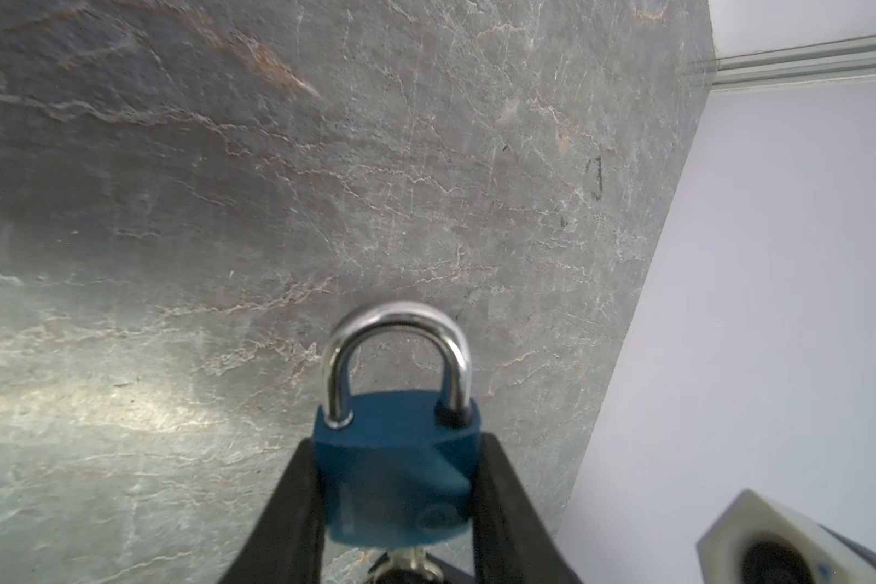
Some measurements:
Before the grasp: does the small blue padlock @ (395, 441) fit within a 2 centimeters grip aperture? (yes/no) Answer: No
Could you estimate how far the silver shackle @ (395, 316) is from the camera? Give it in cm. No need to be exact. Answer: 8 centimeters
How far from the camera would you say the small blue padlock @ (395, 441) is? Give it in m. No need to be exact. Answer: 0.08 meters
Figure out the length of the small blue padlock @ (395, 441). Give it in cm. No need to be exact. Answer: 5 centimeters
